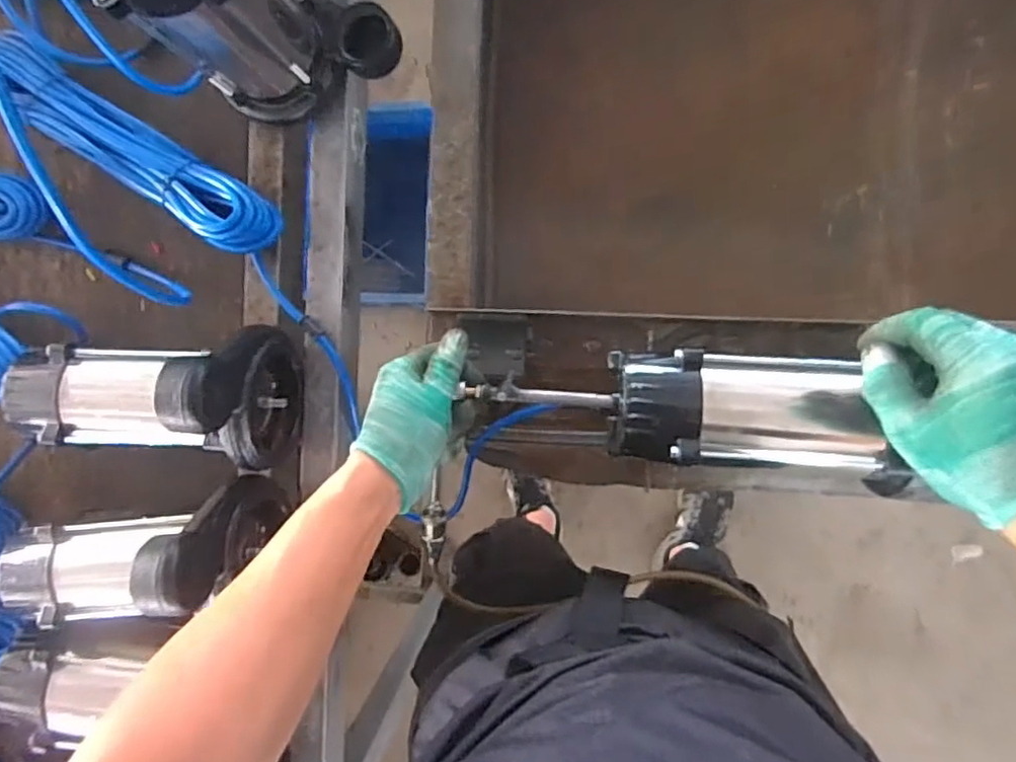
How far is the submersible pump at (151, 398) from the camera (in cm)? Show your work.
Endpoints: (0, 398), (303, 398)
Real size ≈ 25.9 cm
Apparent size = 303 - 0 = 303 px
Focal length ≈ 610 px
Depth = focal length * real size / apparent size = 610 * 25.9 / 303 = 52.1 cm
